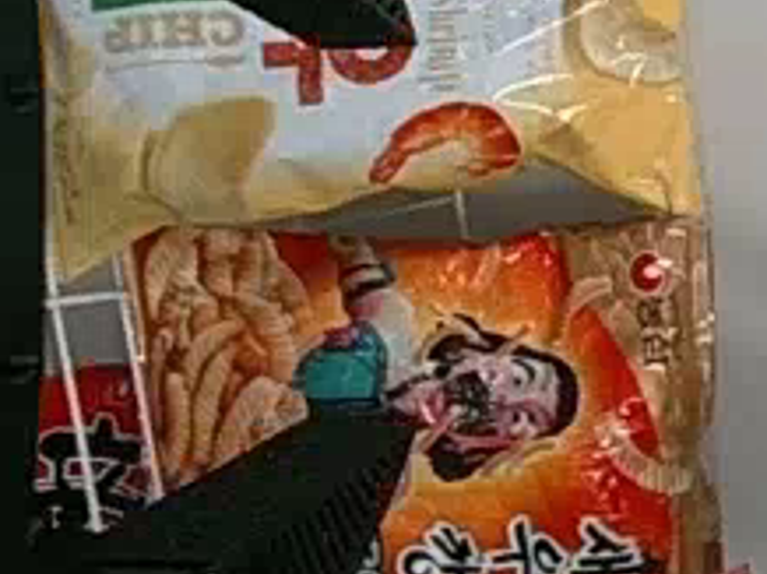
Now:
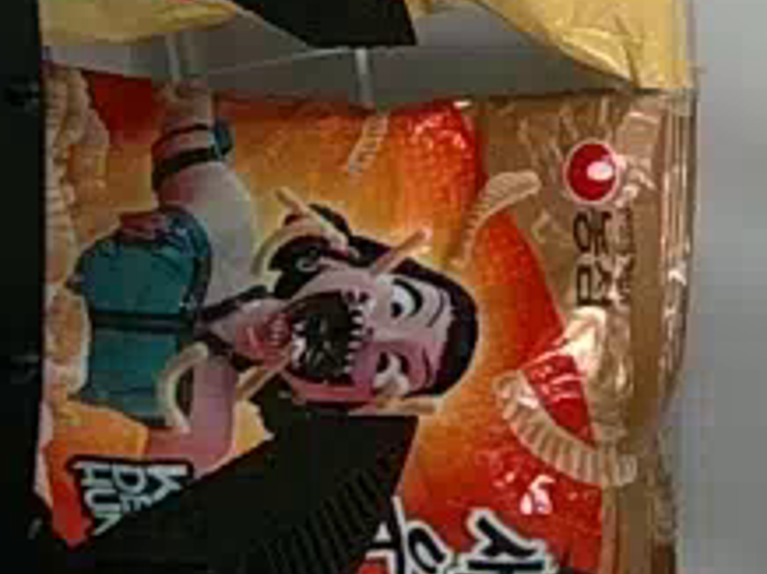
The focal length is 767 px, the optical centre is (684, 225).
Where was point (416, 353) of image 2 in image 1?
[538, 408]
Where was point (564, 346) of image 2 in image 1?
[639, 393]
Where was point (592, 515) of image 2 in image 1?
[664, 516]
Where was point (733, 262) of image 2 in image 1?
[741, 326]
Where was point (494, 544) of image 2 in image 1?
[597, 543]
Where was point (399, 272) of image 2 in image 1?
[516, 354]
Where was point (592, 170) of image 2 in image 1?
[647, 271]
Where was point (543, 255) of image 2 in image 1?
[617, 332]
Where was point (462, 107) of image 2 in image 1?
[546, 236]
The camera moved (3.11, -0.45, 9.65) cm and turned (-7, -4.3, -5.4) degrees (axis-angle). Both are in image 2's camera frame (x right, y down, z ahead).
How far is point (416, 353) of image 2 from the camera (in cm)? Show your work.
In image 1: (538, 408)
Lens distortion: small
Without the rotation = (538, 408) rotated by (7, 4.3, 5.4) degrees = (588, 299)
Parallax in x = 588 - 416 = 172 px
Pixels from centre = 588 - 684 = -96 px
Depth = (focal length * move right - pixels from centre * move ahead) / parallax = (767 * 3.11 - (-96) * 9.65) / 172 = (2385.37 - (-926.4)) / 172 = 3311.77 / 172 = 19.3 cm
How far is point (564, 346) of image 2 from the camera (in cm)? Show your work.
In image 1: (639, 393)
Lens distortion: small
Without the rotation = (639, 393) rotated by (7, 4.3, 5.4) degrees = (686, 295)
Parallax in x = 686 - 564 = 122 px
Pixels from centre = 686 - 684 = 2 px
Depth = (focal length * move right - pixels from centre * move ahead) / parallax = (767 * 3.11 - 2 * 9.65) / 122 = (2385.37 - 19.3) / 122 = 2366.07 / 122 = 19.4 cm
